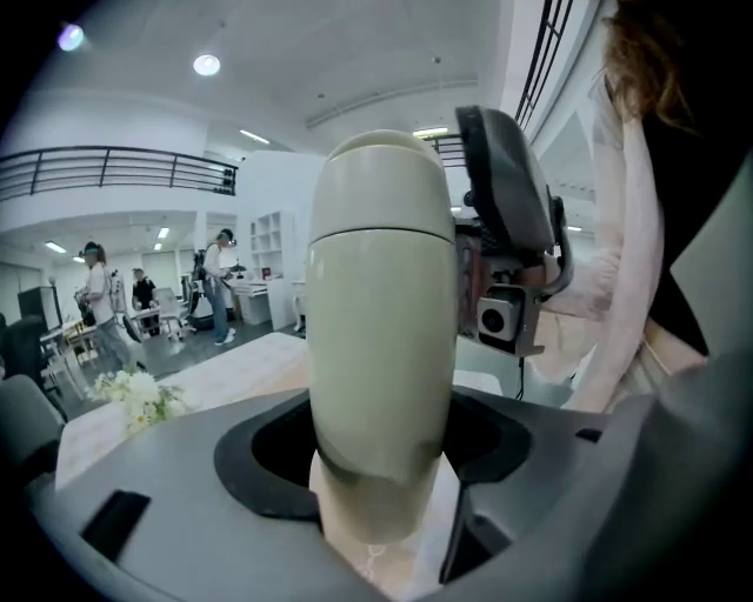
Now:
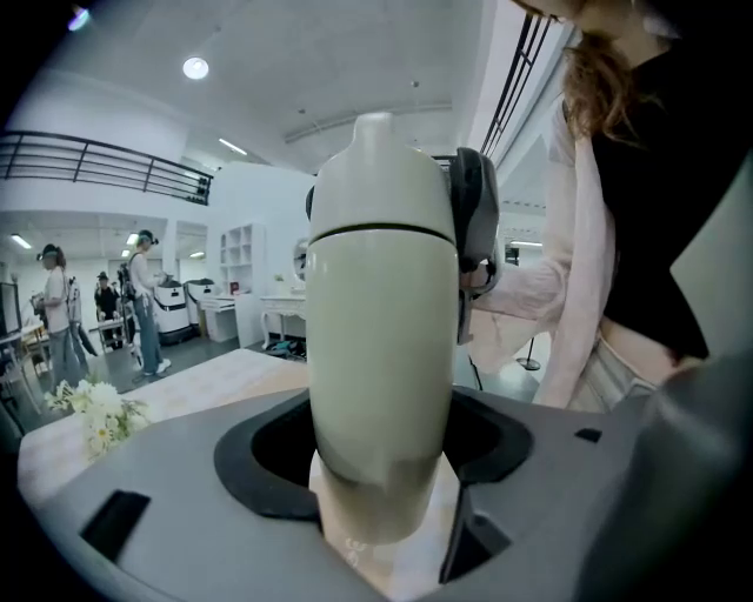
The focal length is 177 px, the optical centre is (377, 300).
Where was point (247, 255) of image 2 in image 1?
[277, 242]
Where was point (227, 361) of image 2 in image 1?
[261, 345]
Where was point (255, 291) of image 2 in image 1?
[286, 275]
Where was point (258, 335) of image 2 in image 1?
[290, 318]
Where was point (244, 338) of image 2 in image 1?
[276, 321]
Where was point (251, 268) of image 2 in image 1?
[281, 254]
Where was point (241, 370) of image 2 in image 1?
[275, 354]
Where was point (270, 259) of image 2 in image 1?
[299, 244]
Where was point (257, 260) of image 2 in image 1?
[286, 246]
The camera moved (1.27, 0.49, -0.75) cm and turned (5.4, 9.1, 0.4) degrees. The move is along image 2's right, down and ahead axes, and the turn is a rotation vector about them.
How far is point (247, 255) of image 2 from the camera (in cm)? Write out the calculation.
In image 1: (277, 242)
Lens distortion: too large to triangulate
Depth ~ 246.3 cm
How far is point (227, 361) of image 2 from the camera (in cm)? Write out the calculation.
In image 1: (261, 345)
Lens distortion: too large to triangulate
Depth ~ 42.8 cm
